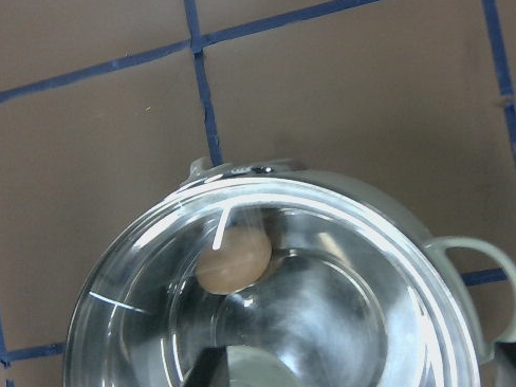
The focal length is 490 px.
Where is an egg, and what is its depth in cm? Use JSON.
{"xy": [228, 268], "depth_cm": 34.4}
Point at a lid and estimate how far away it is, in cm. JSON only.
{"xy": [282, 268], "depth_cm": 36.2}
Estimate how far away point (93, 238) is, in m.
0.438
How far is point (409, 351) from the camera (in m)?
0.345
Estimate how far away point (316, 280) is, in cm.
36.6
